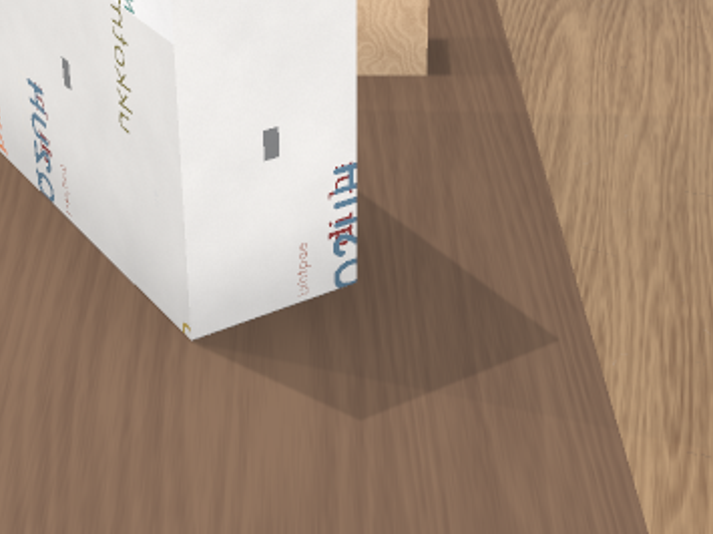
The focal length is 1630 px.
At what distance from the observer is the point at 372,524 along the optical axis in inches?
17.87

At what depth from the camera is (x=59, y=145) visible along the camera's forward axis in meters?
0.581

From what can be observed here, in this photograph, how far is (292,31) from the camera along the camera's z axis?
19.52 inches

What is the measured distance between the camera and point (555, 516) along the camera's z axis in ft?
1.497

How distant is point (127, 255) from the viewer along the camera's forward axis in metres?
0.555

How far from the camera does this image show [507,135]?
0.654 metres
